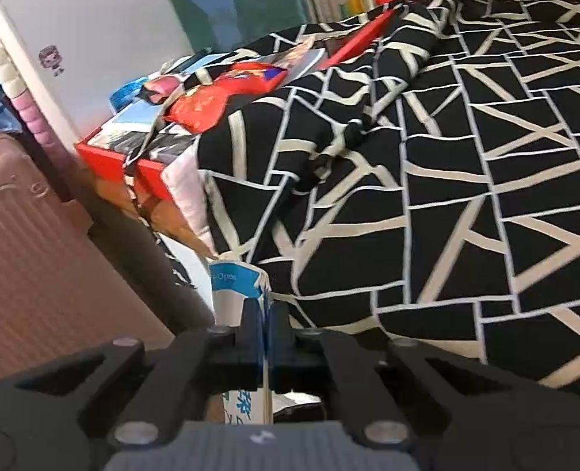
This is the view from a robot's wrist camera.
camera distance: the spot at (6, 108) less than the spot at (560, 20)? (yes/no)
no
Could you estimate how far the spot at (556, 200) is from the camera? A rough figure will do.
about 26 cm
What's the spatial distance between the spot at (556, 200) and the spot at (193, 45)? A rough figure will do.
about 52 cm
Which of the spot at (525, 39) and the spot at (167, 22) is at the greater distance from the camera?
the spot at (167, 22)
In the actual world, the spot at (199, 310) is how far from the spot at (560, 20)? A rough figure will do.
about 78 cm
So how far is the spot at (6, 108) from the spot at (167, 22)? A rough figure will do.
about 30 cm
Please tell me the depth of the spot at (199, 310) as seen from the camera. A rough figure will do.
about 80 cm
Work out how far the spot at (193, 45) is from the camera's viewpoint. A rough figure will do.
about 58 cm
